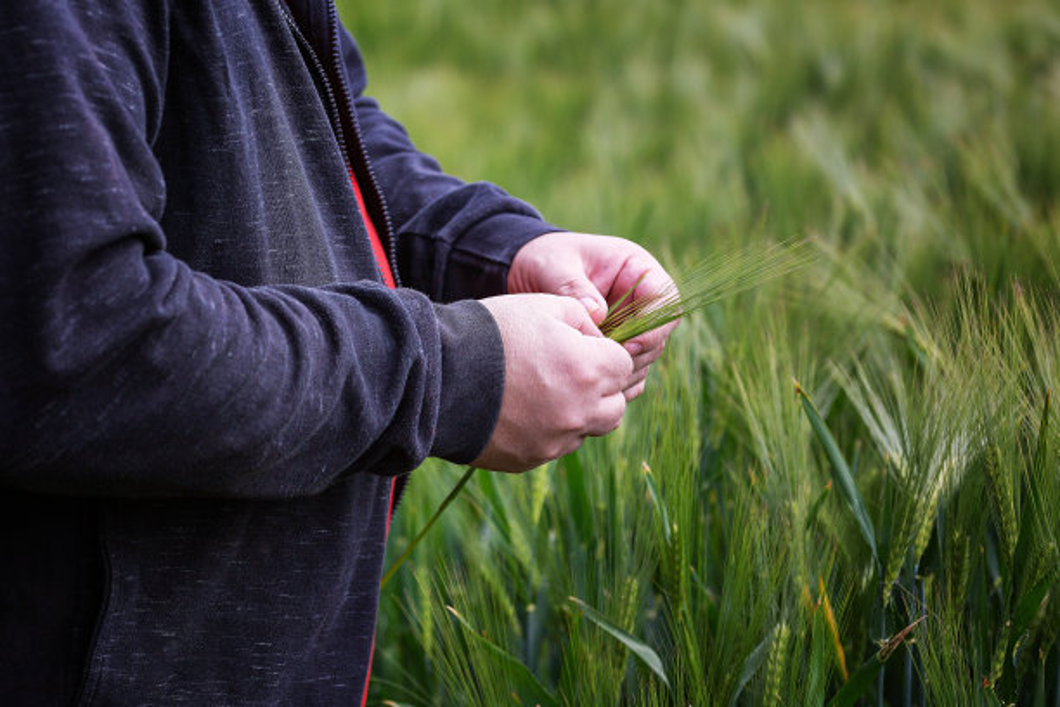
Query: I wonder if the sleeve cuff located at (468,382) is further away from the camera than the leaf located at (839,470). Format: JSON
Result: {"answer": false}
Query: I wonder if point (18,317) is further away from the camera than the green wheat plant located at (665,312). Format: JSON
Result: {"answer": false}
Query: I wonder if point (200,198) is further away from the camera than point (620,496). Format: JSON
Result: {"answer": false}
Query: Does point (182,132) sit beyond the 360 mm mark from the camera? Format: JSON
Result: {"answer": true}
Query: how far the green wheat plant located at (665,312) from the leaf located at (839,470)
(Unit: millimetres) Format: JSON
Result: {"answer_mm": 199}
